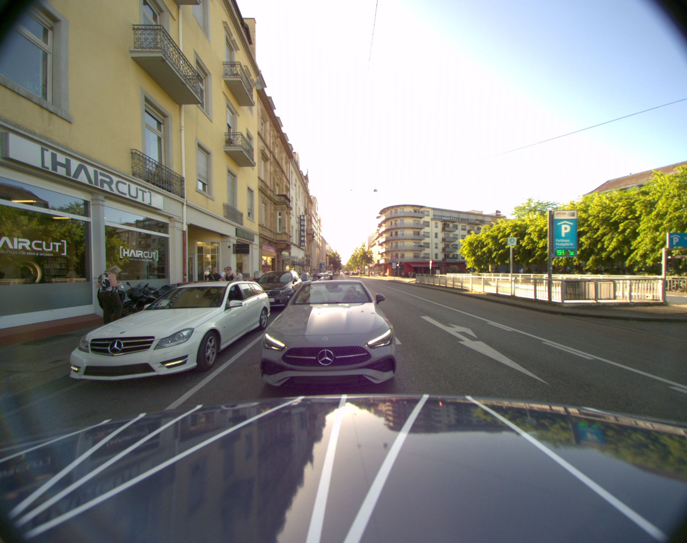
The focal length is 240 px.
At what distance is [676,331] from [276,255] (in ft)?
77.2

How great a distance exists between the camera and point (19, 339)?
500 centimetres

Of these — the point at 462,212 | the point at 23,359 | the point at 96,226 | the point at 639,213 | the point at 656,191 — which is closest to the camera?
the point at 23,359

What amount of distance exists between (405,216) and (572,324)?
56065mm

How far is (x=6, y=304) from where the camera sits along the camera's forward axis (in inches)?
196

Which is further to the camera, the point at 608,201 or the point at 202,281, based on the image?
the point at 608,201

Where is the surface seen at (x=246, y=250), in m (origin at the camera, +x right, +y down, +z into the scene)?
(-5.97, -1.46, 14.69)

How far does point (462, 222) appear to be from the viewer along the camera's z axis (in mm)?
68755

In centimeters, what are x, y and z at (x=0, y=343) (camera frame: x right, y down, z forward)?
(-675, 135, 473)

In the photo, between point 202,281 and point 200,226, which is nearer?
point 200,226

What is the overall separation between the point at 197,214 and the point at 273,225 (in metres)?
12.4

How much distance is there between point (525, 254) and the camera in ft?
87.0

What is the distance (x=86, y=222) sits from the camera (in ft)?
21.3

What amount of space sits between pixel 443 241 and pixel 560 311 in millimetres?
60307

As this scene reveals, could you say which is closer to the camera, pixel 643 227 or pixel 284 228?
pixel 643 227

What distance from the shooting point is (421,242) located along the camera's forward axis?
62.5m

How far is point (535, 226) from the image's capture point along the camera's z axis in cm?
2484

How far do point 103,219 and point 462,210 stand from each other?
7428cm

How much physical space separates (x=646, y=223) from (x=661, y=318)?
12091mm

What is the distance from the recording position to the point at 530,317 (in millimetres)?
8744

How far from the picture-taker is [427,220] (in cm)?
6324

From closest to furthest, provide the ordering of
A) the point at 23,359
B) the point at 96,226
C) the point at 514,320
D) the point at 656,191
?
the point at 23,359, the point at 96,226, the point at 514,320, the point at 656,191

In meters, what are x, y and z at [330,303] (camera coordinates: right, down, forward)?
(-0.35, 0.75, 6.10)
